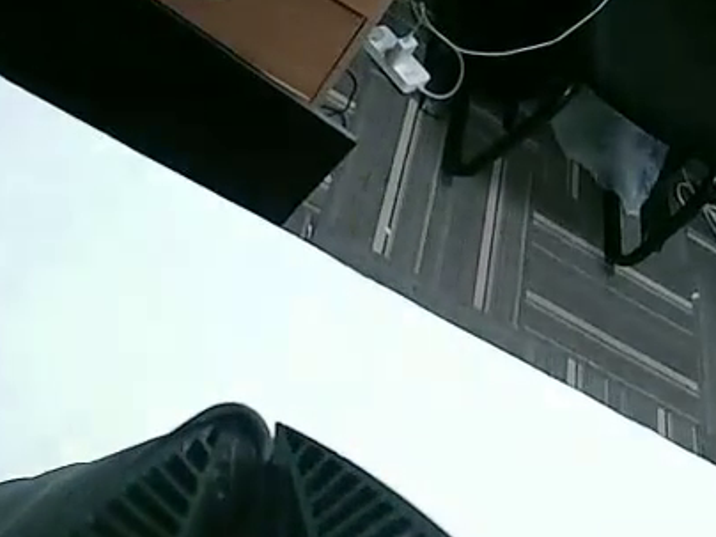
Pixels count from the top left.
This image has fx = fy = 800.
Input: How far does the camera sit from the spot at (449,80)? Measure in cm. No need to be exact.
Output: The depth is 193 cm.
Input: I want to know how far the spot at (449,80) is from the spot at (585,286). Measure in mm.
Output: Straight line: 570 mm.
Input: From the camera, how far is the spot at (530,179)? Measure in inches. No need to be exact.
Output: I'd say 75 in.
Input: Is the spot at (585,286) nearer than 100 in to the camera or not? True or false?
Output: true
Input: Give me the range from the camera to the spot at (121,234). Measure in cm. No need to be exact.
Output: Depth: 42 cm.
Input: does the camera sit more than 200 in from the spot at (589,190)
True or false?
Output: false
